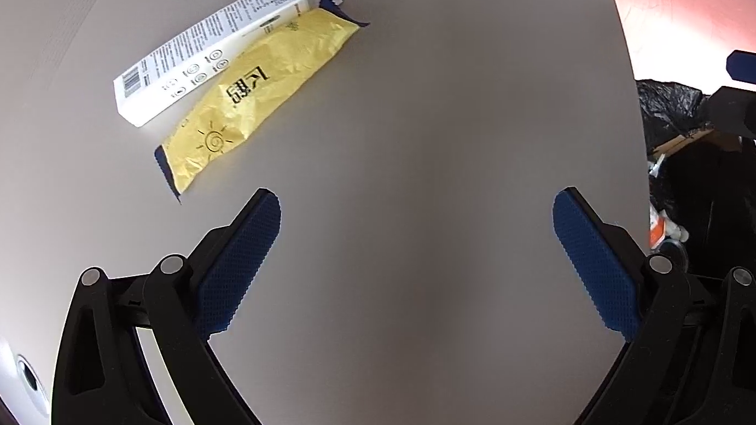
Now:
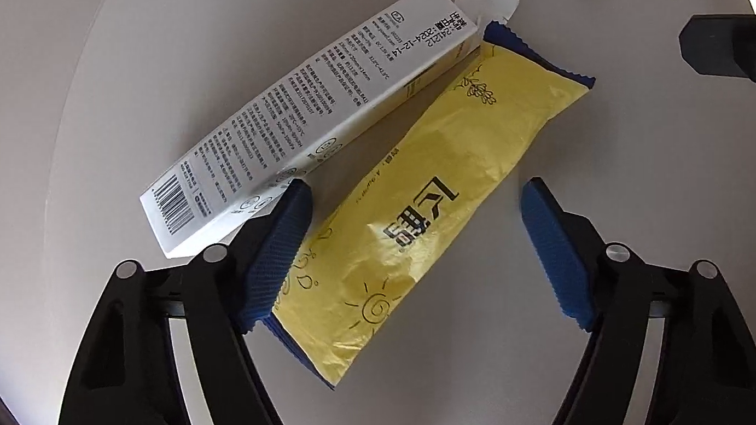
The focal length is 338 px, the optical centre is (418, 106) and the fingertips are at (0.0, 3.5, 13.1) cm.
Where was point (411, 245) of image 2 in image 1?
[239, 103]
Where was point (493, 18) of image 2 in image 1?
out of view
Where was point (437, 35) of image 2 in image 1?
[282, 0]
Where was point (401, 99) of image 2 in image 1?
[262, 35]
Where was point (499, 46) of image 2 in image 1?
[320, 8]
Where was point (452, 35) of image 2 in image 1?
[289, 0]
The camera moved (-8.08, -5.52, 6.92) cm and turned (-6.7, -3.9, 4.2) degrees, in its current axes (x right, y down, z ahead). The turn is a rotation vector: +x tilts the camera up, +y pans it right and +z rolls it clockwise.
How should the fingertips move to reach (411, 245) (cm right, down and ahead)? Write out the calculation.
Same point in image 1: (239, 103)
Lens distortion: noticeable, but triangulation still works here
Corrected for the turn = (239, 103) rotated by (6.7, 3.9, -4.2) degrees = (265, 76)
Disparity in y = 76 - 245 = -169 px
Pixels from centre = 76 - 106 = -30 px
Depth = (focal length · move down - pixels from centre · move ahead) / disparity = (338 · (-5.52) - (-30) · 6.92) / (-169) = (-1865.76 - (-207.6)) / (-169) = -1658.16 / (-169) = 9.8 cm
Right of the camera ≈ -0.2 cm
Down from the camera ≈ 4.3 cm
From the fingertips = (right, down, depth) - fingertips = (-0.2, 4.3, 9.8) - (0.0, 3.5, 13.1) = (-0.2, 0.8, -3.3) cm
Between the fingers? maybe
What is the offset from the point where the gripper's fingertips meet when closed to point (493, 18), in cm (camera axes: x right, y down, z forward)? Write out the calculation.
Same point in image 1: out of view, so can't triangulate
Estimated depth ≈ 13.6 cm
Right of the camera ≈ 3.2 cm
Down from the camera ≈ -3.7 cm
From the fingertips = (right, down, depth) - fingertips = (3.2, -3.7, 13.6) - (0.0, 3.5, 13.1) = (3.2, -7.2, 0.5) cm
Between the fingers? no
